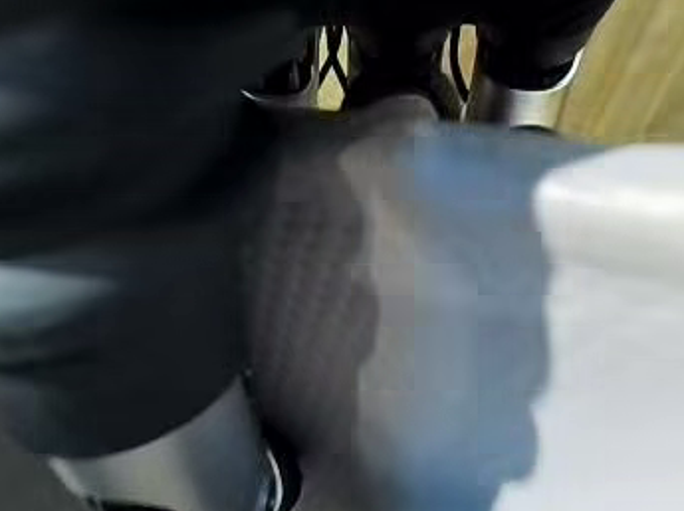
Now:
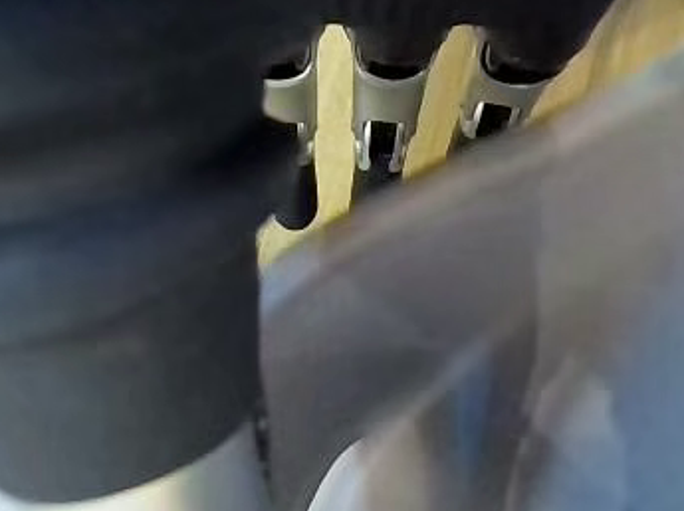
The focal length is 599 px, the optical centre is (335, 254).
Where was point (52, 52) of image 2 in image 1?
on the gripper
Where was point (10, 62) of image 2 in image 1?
on the gripper
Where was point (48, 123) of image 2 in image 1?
on the gripper
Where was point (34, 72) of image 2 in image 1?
on the gripper
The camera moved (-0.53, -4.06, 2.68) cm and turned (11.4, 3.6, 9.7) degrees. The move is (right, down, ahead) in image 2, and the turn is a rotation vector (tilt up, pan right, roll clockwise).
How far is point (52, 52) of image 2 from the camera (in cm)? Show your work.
Match in image 1: it moves with the camera, so can't triangulate
Estimated depth ≈ 4.3 cm
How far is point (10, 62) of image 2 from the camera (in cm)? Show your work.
Match in image 1: it moves with the camera, so can't triangulate
Estimated depth ≈ 4.2 cm
